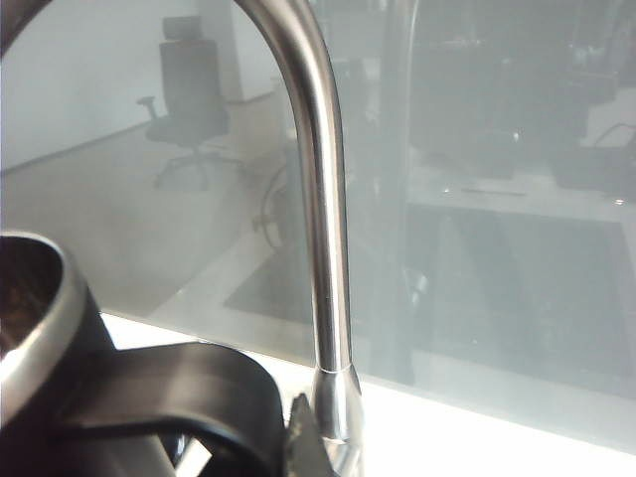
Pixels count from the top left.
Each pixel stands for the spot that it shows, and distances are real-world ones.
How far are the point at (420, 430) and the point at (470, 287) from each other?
Close to 13.5 cm.
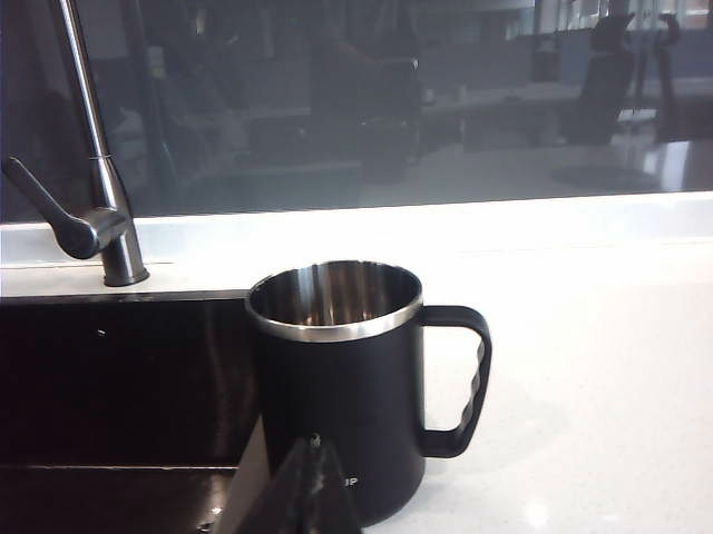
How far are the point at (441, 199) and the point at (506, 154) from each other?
Close to 9.0 cm.
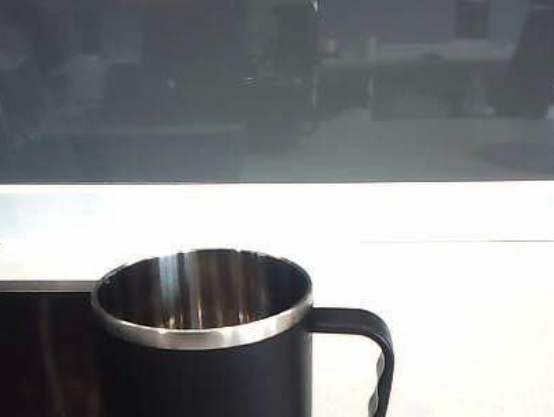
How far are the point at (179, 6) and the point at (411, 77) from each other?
Close to 22.1 cm.
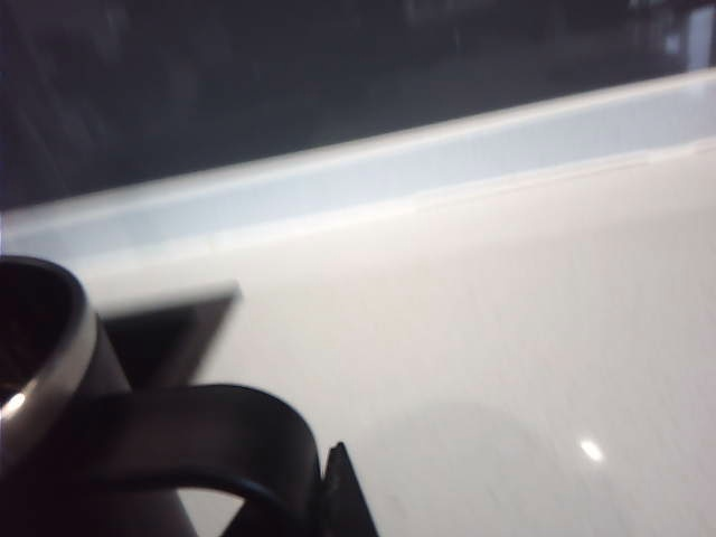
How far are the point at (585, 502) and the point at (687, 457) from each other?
Close to 4.2 cm.
